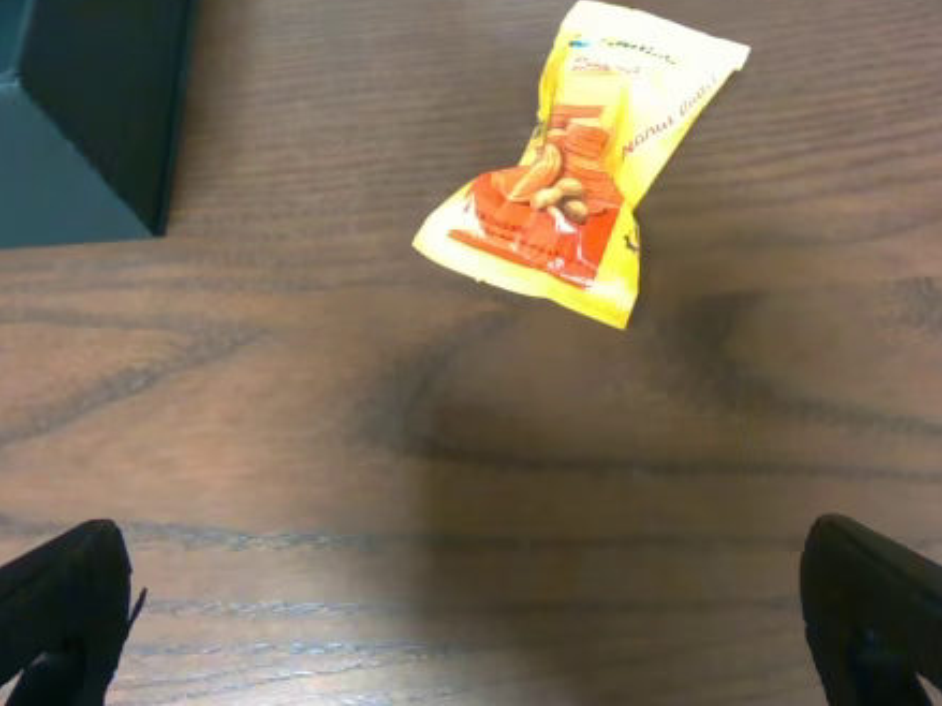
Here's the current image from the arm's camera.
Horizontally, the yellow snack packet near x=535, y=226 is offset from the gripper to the right.
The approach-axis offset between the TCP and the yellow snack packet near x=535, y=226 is 11.8 cm.
